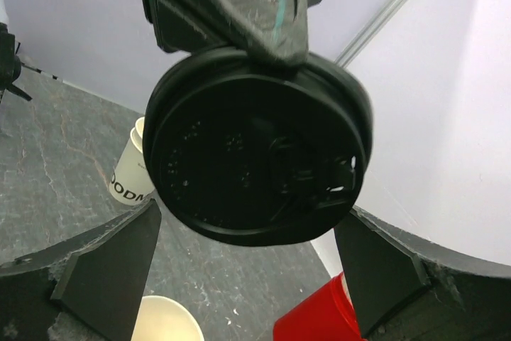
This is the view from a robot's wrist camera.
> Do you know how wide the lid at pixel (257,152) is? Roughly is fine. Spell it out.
Seven centimetres.
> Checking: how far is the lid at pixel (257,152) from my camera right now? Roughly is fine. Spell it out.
Ten centimetres.
